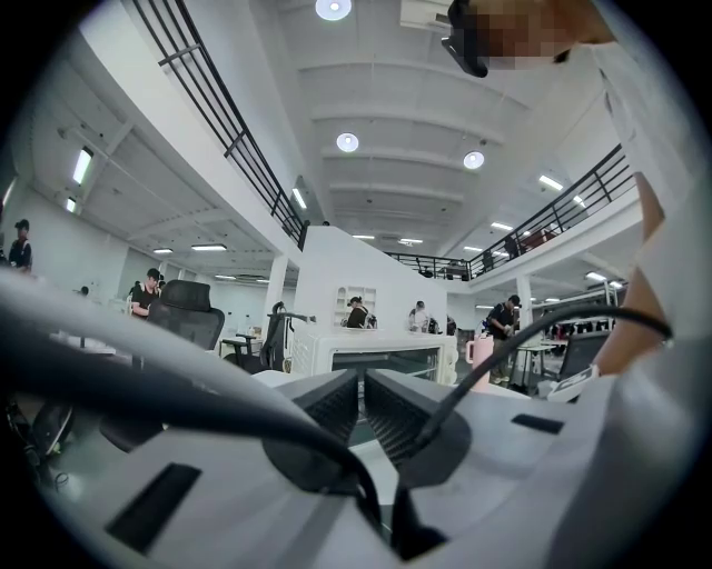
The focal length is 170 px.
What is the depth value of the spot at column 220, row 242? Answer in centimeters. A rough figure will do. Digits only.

349

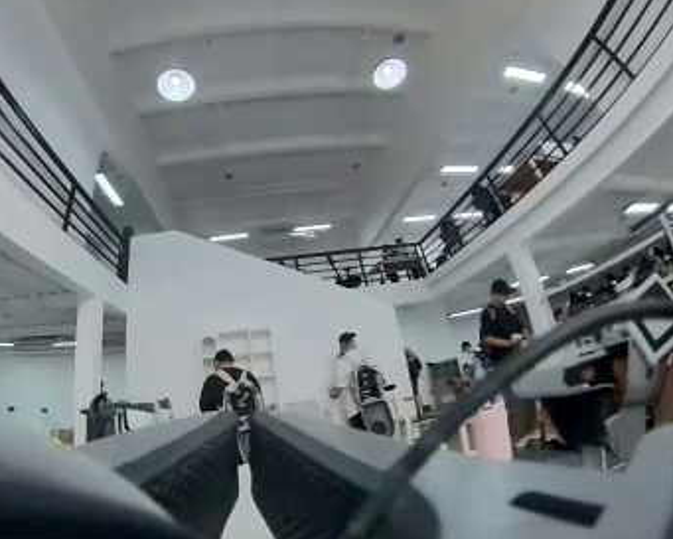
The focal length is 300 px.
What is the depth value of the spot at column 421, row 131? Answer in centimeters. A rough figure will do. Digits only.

646

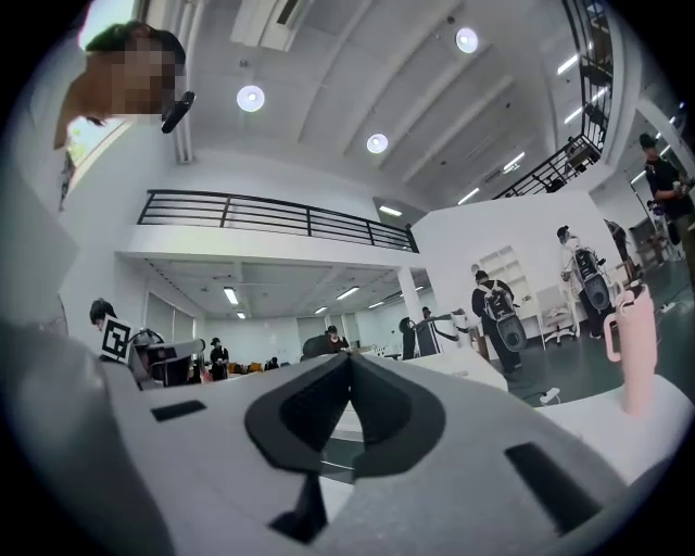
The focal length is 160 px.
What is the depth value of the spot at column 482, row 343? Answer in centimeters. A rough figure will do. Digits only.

240

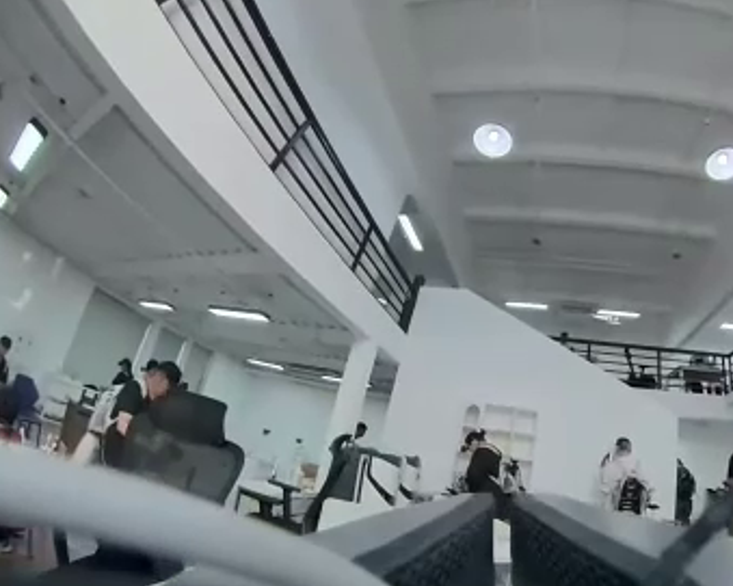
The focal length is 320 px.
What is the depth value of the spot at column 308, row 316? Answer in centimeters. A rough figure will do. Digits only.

487

